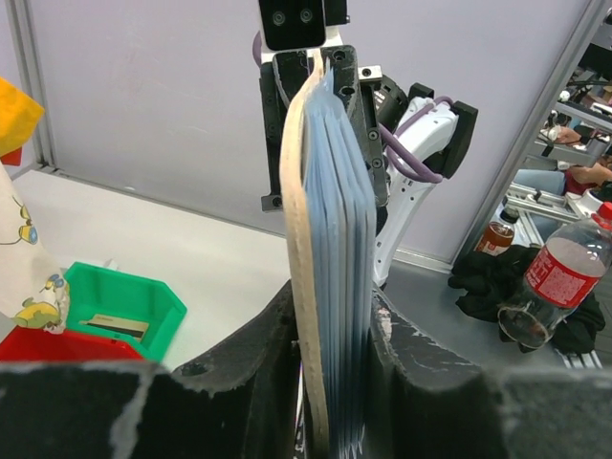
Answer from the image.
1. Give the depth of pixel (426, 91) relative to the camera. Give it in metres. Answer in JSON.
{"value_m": 0.534}
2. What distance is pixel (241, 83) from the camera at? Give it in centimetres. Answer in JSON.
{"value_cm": 84.9}
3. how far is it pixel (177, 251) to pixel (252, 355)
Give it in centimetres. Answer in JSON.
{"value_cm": 79.7}
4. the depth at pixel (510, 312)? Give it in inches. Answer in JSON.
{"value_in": 31.7}
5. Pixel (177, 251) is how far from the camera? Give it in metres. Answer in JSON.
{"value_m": 0.839}
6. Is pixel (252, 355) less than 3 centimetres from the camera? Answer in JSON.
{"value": false}
